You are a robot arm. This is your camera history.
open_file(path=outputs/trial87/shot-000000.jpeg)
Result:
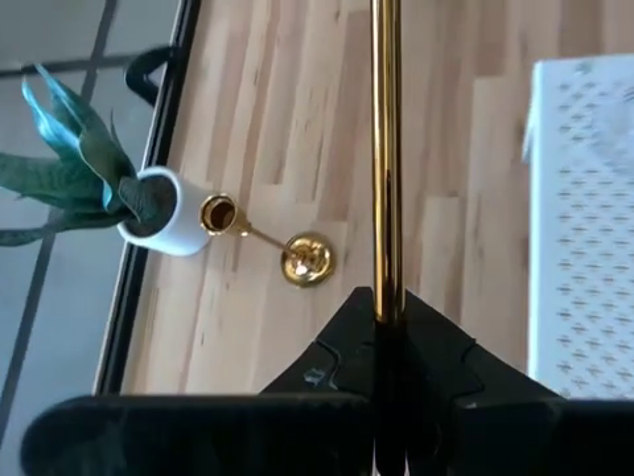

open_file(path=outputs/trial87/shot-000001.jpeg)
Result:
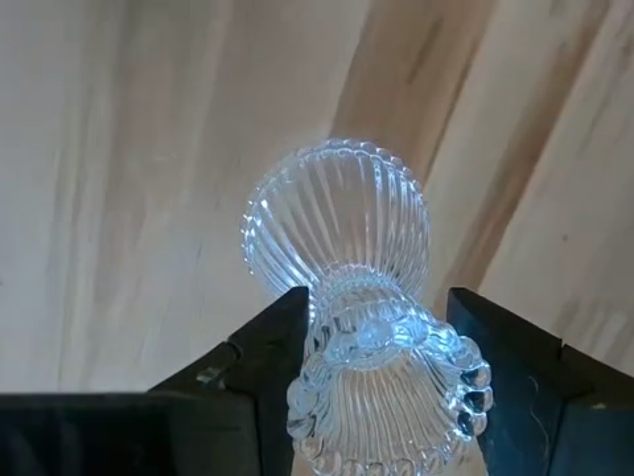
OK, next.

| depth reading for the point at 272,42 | 0.149 metres |
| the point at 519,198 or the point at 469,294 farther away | the point at 519,198 |
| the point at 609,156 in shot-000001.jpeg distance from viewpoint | 0.179 metres |
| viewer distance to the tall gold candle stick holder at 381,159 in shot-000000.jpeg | 0.085 metres |
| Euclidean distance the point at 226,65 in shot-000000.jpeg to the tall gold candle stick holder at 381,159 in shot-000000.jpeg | 0.617 metres |
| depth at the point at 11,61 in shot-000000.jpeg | 2.376 metres |
